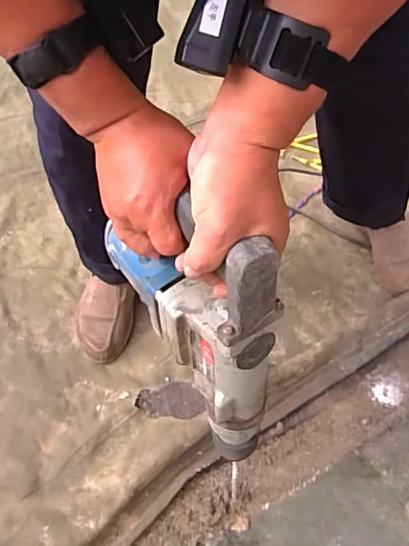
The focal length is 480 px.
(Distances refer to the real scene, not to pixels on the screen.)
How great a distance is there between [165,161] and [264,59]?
0.361 ft

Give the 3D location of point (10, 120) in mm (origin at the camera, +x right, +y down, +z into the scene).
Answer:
(-475, -373, 1177)

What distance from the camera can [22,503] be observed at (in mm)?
693

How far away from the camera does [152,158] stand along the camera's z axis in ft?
1.22

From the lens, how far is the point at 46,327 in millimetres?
879

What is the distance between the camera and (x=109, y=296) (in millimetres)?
842

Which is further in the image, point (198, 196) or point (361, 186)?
point (361, 186)

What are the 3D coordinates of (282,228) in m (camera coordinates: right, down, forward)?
(0.058, -0.033, 0.356)

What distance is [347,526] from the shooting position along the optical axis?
0.67 m

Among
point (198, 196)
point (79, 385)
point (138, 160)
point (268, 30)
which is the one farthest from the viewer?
point (79, 385)

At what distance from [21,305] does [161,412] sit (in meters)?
0.34

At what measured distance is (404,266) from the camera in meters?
0.94

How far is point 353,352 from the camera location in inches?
33.20

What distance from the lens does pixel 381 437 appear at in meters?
0.76

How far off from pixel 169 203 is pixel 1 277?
0.63m

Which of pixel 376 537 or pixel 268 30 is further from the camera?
pixel 376 537

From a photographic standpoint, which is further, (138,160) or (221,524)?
(221,524)

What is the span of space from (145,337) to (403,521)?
0.50 meters

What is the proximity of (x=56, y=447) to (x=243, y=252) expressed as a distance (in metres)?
0.58

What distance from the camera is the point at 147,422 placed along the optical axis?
2.572 feet

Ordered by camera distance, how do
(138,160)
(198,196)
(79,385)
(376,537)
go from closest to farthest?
(198,196) → (138,160) → (376,537) → (79,385)

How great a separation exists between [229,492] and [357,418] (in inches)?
9.75

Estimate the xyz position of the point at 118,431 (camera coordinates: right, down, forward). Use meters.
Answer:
(-0.139, 0.258, 0.770)
